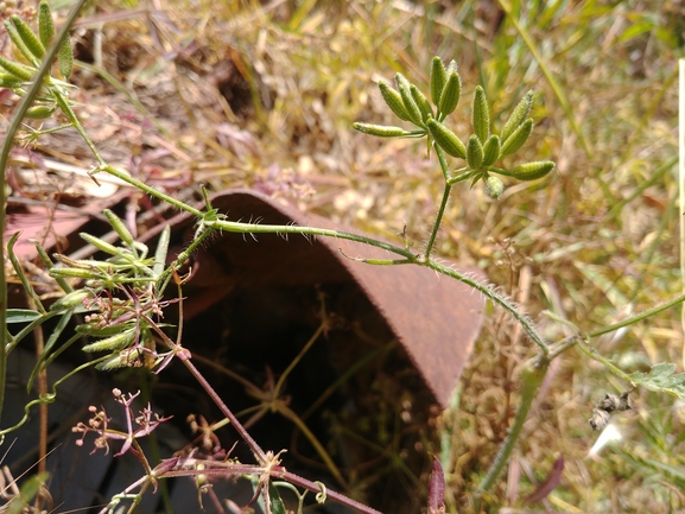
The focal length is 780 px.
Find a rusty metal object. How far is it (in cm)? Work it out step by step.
Location: (322, 261)
Endpoints: (175, 219), (476, 335)
Apparent span = sqrt((476 - 175)**2 + (335 - 219)**2) = 323 px
Physical span ~ 6.4 cm
Distance = focal length * physical span / apparent span = 780 * 6.4 / 323 = 15.5 cm
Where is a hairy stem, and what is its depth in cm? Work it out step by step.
Location: (522, 412)
Endpoints: (479, 496), (543, 356)
Apparent span = sqrt((543 - 479)**2 + (496 - 356)**2) = 154 px
Physical span ~ 3.0 cm
Distance = focal length * physical span / apparent span = 780 * 3.0 / 154 = 15.2 cm
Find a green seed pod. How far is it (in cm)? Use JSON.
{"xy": [481, 115], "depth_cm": 12.4}
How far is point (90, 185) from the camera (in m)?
0.176
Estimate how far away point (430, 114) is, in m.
0.125
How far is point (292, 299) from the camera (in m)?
0.189
